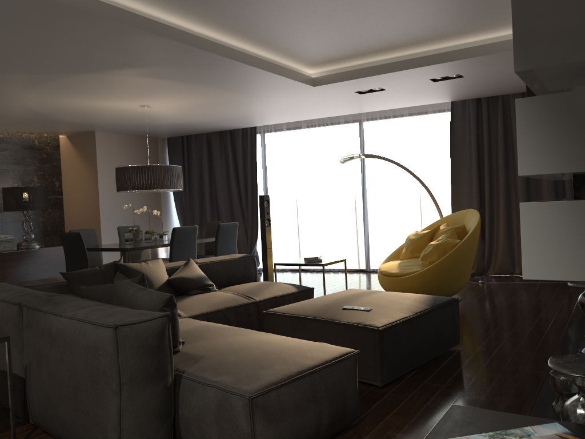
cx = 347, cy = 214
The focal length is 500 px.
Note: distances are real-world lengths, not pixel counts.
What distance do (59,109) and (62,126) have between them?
1.38 metres

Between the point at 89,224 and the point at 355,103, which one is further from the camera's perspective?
the point at 89,224

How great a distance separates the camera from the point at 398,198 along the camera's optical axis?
7.99m

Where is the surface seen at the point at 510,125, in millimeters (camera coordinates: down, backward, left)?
(-1236, -6981, -2261)

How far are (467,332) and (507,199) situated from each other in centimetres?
324

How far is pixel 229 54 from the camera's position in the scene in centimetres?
458

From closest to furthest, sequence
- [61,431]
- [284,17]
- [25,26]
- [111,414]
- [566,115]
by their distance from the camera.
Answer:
[566,115] → [111,414] → [61,431] → [25,26] → [284,17]

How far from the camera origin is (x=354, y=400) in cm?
249

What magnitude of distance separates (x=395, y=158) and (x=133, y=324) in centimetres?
623

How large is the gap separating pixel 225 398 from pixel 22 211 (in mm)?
7243

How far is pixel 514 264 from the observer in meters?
7.08

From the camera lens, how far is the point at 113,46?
4.09 meters

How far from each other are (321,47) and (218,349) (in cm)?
337

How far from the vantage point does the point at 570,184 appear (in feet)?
21.7

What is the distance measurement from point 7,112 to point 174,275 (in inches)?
162

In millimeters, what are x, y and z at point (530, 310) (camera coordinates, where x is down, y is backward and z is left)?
(943, -4958, -1801)

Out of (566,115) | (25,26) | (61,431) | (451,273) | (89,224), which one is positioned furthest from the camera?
(89,224)

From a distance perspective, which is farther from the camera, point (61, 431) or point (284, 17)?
point (284, 17)

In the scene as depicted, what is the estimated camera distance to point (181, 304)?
149 inches

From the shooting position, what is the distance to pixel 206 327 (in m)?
3.08

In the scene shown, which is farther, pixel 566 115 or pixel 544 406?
pixel 544 406

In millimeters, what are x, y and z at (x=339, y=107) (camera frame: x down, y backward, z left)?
(-1516, -7101, 113)

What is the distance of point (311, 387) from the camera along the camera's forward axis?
2.27 meters
